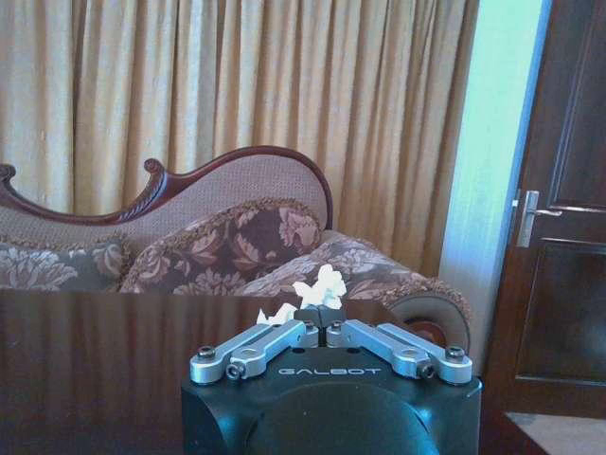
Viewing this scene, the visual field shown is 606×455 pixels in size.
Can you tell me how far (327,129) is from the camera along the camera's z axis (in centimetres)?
226.0

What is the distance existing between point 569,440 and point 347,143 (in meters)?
1.788

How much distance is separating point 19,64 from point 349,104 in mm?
1757

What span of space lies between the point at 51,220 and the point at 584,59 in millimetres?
2214

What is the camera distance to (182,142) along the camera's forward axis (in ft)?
6.705

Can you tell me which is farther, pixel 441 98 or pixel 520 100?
pixel 441 98

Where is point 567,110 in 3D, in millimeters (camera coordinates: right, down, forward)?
(1076, -477, 1469)

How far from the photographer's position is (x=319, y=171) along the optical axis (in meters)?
1.728

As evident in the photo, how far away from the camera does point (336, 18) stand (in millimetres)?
2161

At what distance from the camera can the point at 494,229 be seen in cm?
168.9

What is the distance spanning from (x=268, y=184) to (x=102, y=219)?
71.5 cm

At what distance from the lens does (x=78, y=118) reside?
1.930 meters

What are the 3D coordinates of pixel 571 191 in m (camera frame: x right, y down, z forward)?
(1.129, -0.156, 1.519)

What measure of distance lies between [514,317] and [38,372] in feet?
5.804

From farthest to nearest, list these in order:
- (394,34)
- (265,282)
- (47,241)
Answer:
(394,34) > (47,241) > (265,282)

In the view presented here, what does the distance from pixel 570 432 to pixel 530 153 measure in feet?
3.950

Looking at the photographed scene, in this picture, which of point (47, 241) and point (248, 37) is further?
point (248, 37)

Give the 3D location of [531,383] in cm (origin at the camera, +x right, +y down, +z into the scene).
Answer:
(104.9, 69.3, 165.2)

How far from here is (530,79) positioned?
1528mm

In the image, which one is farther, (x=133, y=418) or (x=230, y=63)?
(x=230, y=63)

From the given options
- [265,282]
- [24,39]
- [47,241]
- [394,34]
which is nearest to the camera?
[265,282]

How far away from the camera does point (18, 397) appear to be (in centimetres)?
26.6

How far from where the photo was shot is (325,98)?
2226 mm
